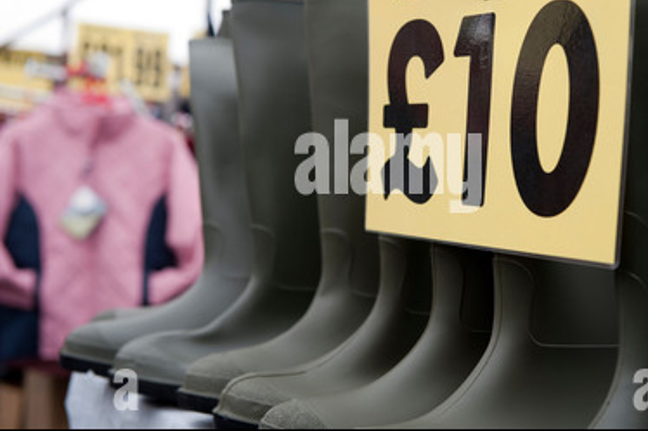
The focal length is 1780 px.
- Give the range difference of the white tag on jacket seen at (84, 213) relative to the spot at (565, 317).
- 1.55m
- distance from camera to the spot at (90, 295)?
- 2.80m
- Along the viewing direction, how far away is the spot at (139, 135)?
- 2.86m
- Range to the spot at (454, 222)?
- 1.27m
